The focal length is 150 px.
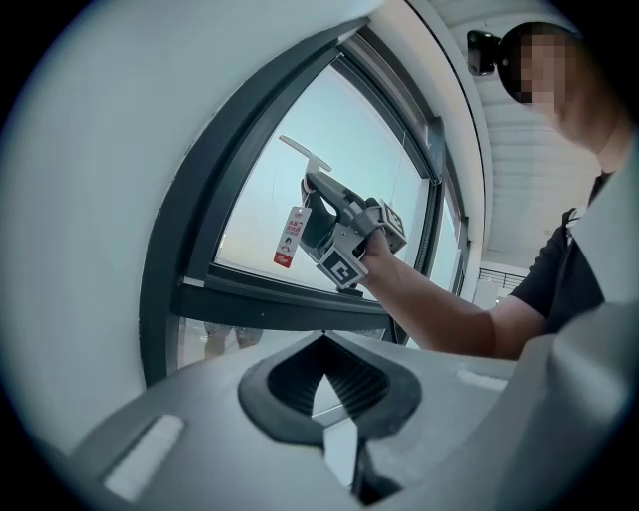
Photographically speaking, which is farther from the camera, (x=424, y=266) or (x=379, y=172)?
(x=424, y=266)

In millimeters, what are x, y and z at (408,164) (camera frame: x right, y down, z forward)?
(436, -471, 626)

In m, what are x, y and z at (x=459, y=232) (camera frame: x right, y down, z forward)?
(1.946, -0.359, 1.677)

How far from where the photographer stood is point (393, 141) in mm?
538

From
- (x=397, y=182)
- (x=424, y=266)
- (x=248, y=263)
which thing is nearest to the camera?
(x=248, y=263)

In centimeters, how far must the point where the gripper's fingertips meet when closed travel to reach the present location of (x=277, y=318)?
21.8

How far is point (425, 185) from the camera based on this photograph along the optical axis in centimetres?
70.6

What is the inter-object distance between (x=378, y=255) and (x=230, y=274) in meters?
0.24

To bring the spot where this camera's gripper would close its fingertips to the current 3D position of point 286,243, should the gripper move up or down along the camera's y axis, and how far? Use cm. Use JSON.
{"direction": "up", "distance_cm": 7.6}

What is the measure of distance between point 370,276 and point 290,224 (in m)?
0.14

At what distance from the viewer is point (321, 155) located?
363mm

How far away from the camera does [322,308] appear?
0.35m

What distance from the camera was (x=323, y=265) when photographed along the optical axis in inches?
8.03

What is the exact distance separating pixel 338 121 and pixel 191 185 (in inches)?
17.97

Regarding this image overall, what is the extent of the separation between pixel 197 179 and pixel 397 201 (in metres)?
0.68

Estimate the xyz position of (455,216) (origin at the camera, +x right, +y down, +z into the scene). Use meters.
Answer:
(1.619, -0.501, 1.437)

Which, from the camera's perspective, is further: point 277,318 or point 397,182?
point 397,182

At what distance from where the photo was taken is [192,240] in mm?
175

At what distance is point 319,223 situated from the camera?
9.36 inches

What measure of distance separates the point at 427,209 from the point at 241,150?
857mm

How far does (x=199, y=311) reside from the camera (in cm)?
20.2

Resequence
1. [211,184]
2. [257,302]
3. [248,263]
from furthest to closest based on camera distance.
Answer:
[248,263] > [257,302] > [211,184]

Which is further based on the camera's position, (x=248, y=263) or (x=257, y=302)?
(x=248, y=263)

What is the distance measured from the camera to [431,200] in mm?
684

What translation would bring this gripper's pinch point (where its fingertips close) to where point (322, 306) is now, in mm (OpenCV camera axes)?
(-6, 64, 235)

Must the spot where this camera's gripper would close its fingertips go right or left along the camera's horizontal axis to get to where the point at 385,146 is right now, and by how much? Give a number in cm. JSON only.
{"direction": "right", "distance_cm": 25.4}

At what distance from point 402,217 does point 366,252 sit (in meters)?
0.56
